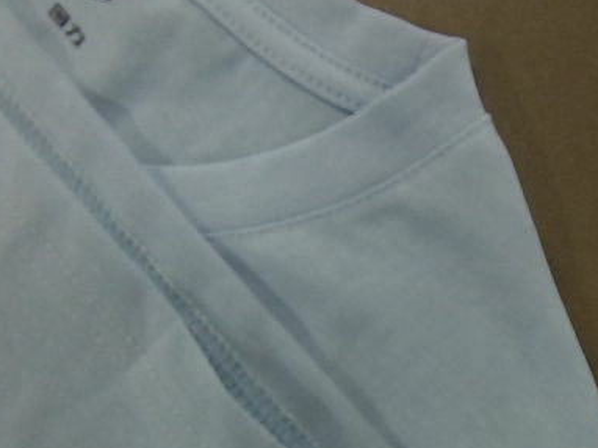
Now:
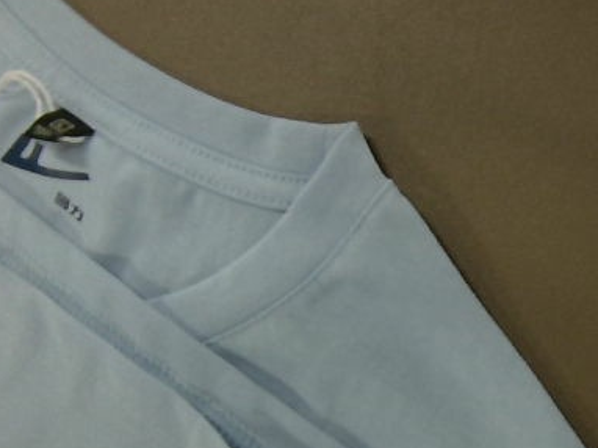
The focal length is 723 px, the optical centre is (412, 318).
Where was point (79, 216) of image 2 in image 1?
[77, 40]
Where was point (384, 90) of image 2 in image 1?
[504, 17]
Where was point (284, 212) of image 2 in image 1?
[350, 112]
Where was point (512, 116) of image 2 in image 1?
out of view
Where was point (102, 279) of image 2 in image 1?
[89, 123]
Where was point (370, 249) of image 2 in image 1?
[442, 184]
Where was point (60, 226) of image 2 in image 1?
[48, 43]
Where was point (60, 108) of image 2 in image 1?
out of view
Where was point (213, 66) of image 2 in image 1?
out of view
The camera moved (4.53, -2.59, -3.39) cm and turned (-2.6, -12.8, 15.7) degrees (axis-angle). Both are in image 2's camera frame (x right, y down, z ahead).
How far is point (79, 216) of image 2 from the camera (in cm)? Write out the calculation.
In image 1: (77, 40)
Lens distortion: small
With the camera's turn undone = (77, 40) rotated by (2.6, 12.8, -15.7) degrees = (192, 101)
Parallax in y = 101 - 216 = -115 px
Pixels from centre = 101 - 318 = -217 px
Depth = (focal length · move down - pixels from centre · move ahead) / parallax = (723 · (-2.59) - (-217) · (-3.39)) / (-115) = (-1872.57 - 735.63) / (-115) = -2608.2 / (-115) = 22.7 cm
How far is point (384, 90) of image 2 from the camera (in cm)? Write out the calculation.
In image 1: (504, 17)
Lens distortion: small
With the camera's turn undone = (504, 17) rotated by (2.6, 12.8, -15.7) degrees = (580, -73)
Parallax in x = 580 - 384 = 196 px
Pixels from centre = 580 - 412 = 168 px
Depth = (focal length · move right - pixels from centre · move ahead) / parallax = (723 · 4.53 - 168 · (-3.39)) / 196 = (3275.19 - (-569.52)) / 196 = 3844.71 / 196 = 19.6 cm
